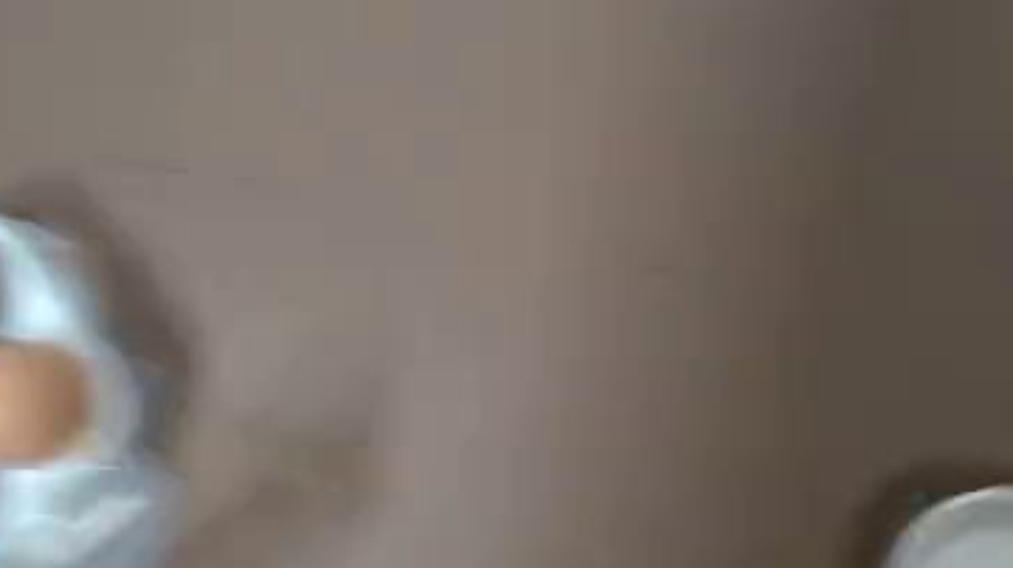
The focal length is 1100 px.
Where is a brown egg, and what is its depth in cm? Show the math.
Position in the image: (21, 403)
Endpoints: (19, 344), (19, 465)
Size in the image = 465 - 344 = 121 px
True size: about 3.8 cm
Depth = focal length * true size / size in the image = 1100 * 3.8 / 121 = 34.5 cm
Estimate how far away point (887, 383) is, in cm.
35.5
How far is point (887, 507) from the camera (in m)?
0.358
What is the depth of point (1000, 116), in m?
0.346
